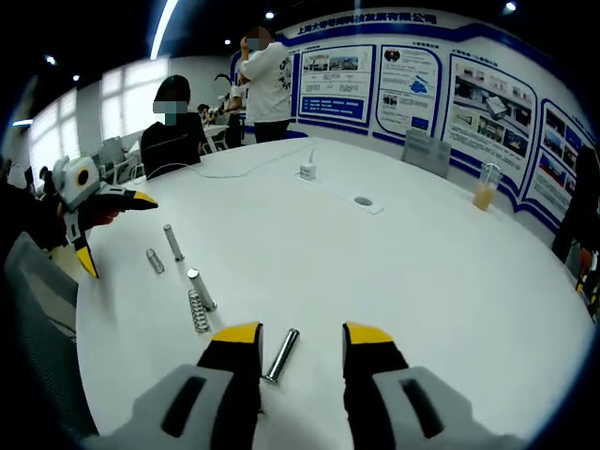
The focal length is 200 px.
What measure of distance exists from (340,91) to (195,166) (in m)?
2.15

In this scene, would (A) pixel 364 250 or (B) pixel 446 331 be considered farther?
(A) pixel 364 250

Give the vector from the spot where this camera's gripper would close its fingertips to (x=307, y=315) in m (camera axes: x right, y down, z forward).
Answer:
(0.000, 0.027, 0.072)

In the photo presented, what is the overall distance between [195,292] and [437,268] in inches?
13.52

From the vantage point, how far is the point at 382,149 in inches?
76.76

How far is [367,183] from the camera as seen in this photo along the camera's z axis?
521 mm

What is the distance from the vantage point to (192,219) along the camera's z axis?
0.33 meters

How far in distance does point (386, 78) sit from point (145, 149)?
216.7cm

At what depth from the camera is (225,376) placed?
0.06m

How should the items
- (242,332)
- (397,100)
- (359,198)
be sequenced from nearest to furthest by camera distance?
(242,332), (359,198), (397,100)

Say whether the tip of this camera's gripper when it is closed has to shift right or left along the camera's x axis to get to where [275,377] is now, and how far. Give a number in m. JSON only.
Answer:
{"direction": "left", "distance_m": 0.027}

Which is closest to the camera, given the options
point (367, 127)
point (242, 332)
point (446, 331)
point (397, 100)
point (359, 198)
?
point (242, 332)

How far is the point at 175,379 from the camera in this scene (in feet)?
0.15

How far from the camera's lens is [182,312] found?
181mm

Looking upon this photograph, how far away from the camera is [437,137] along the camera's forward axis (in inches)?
55.82

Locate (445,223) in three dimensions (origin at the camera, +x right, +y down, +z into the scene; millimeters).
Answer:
(332, -19, 375)

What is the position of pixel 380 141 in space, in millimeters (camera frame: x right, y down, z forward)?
(853, -1009, 1920)

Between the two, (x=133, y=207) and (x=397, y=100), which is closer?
(x=133, y=207)

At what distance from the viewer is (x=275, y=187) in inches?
18.05

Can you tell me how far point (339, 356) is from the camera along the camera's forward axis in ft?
0.52

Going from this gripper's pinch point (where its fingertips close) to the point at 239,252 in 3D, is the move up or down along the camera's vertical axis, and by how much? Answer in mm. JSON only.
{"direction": "up", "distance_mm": 32}

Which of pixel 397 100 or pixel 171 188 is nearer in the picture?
pixel 171 188

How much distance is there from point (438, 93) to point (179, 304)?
220.5 centimetres

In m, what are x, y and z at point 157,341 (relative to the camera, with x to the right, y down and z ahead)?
(-0.156, 0.118, 0.144)

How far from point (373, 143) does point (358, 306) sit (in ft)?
7.30

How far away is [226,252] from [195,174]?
410 mm

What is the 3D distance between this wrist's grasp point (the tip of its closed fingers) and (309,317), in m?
0.07
